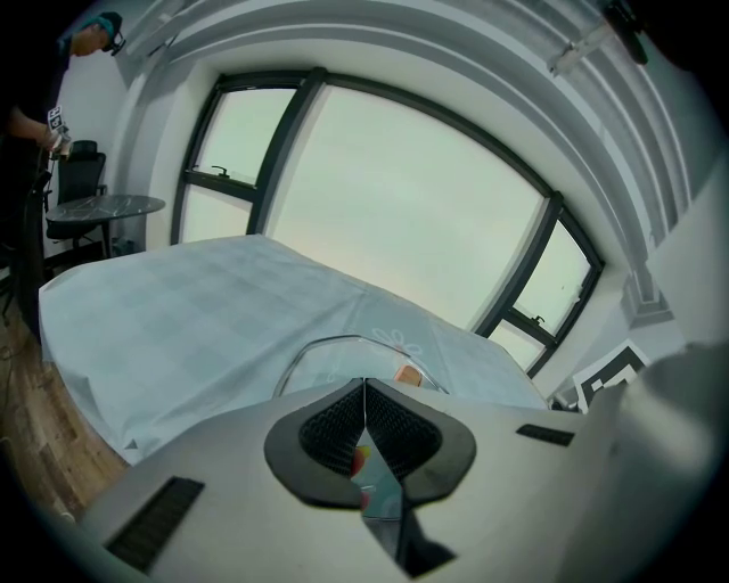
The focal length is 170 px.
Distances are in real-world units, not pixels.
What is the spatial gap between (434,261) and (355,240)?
0.503 metres

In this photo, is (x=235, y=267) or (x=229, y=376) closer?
(x=229, y=376)

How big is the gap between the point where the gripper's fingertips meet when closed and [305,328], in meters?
0.241

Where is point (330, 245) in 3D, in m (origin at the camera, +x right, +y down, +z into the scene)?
(-0.213, -0.298, 1.048)

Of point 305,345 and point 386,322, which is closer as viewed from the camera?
point 305,345

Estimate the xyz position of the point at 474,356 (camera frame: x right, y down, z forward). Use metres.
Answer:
(0.384, 0.227, 0.522)

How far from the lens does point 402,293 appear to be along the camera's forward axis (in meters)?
1.108

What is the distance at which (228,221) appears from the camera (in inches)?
39.94

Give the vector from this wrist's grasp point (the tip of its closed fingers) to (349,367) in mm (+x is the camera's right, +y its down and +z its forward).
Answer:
(-35, 76, 171)

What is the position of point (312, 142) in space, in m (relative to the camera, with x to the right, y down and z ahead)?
(-0.320, -0.923, 0.833)

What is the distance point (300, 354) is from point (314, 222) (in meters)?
0.947

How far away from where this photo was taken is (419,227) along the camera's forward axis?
3.135 ft

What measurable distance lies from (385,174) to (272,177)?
0.673 m

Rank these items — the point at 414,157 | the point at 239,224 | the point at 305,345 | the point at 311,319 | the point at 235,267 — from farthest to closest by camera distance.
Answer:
the point at 239,224
the point at 414,157
the point at 235,267
the point at 311,319
the point at 305,345

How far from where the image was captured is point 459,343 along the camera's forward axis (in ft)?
1.878

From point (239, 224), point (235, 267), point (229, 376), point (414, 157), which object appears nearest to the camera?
point (229, 376)

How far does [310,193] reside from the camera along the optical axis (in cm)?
94.7

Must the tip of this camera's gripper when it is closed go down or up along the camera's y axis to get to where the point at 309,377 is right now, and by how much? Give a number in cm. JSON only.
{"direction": "down", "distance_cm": 7.1}

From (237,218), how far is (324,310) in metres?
1.154

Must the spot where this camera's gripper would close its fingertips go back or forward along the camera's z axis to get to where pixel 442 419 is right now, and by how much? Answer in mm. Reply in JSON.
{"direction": "back", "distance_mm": 52}

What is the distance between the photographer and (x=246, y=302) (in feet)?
0.991

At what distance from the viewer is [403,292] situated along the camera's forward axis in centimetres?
110.5

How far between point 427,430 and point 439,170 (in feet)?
3.810

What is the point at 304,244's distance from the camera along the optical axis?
3.485ft

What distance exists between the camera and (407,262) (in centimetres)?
103.6

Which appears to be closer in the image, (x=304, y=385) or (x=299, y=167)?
(x=304, y=385)

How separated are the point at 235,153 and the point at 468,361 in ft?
5.953
